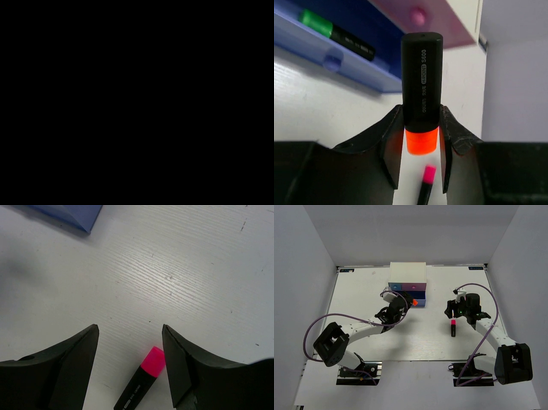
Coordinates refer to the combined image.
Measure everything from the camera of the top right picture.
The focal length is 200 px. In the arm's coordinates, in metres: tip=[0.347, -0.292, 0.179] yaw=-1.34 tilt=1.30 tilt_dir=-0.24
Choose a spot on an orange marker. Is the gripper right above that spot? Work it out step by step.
Orange marker: at (422, 76)
Spot straight below the gripper: (313, 112)
Gap right in the image ≈ -0.026 m, after correcting for the viewing angle (in raw pixels, the point is right of the landing spot)
Gap up in the image ≈ 0.020 m
Image right, in the arm's axes = (cos(yaw), sin(yaw)) = (cos(-1.34), sin(-1.34)) = (0.229, -0.973)
Image up, in the arm's axes = (-sin(yaw), cos(yaw)) = (0.973, 0.229)
Move = gap right · image right + gap up · image up = -0.026 · (0.229, -0.973) + 0.020 · (0.973, 0.229) = (0.014, 0.030) m
Goal = tip + move = (0.347, -0.292) + (0.014, 0.030) = (0.361, -0.262) m
Distance to move = √(0.014² + 0.030²) = 0.033 m
Lined up (within 0.02 m)? 0.033 ≥ 0.02, so no
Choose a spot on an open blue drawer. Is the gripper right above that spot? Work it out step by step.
Open blue drawer: at (368, 73)
Spot straight below the gripper: (313, 112)
Gap right in the image ≈ 0.037 m
Gap up in the image ≈ 0.049 m
Image right, in the arm's axes = (cos(yaw), sin(yaw)) = (cos(-1.34), sin(-1.34)) = (0.229, -0.973)
Image up, in the arm's axes = (-sin(yaw), cos(yaw)) = (0.973, 0.229)
Move = gap right · image right + gap up · image up = 0.037 · (0.229, -0.973) + 0.049 · (0.973, 0.229) = (0.056, -0.025) m
Goal = tip + move = (0.347, -0.292) + (0.056, -0.025) = (0.403, -0.317) m
Distance to move = √(0.056² + (-0.025)²) = 0.061 m
Lined up (within 0.02 m)? 0.061 ≥ 0.02, so no
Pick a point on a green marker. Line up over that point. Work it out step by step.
Green marker: at (332, 31)
Spot straight below the gripper: (313, 112)
Gap right in the image ≈ 0.003 m
Gap up in the image ≈ 0.099 m
Image right, in the arm's axes = (cos(yaw), sin(yaw)) = (cos(-1.34), sin(-1.34)) = (0.229, -0.973)
Image up, in the arm's axes = (-sin(yaw), cos(yaw)) = (0.973, 0.229)
Move = gap right · image right + gap up · image up = 0.003 · (0.229, -0.973) + 0.099 · (0.973, 0.229) = (0.097, 0.020) m
Goal = tip + move = (0.347, -0.292) + (0.097, 0.020) = (0.444, -0.272) m
Distance to move = √(0.097² + 0.020²) = 0.099 m
Lined up before the move (within 0.02 m)? 0.099 ≥ 0.02, so no
